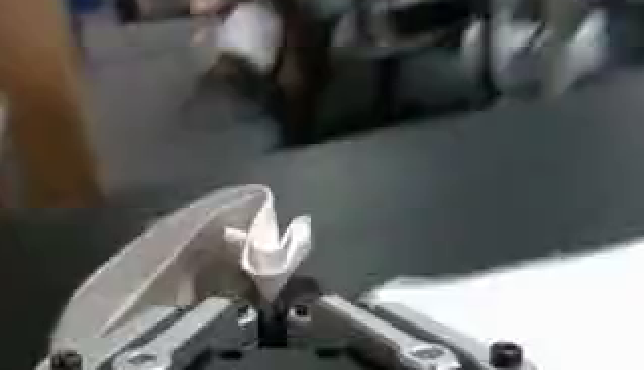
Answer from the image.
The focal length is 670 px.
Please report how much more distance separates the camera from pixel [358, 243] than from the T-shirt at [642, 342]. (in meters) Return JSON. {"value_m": 0.12}
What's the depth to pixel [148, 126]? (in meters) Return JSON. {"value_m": 3.52}
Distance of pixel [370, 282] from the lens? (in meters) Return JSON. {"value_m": 0.43}
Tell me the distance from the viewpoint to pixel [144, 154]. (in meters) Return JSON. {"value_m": 3.15}
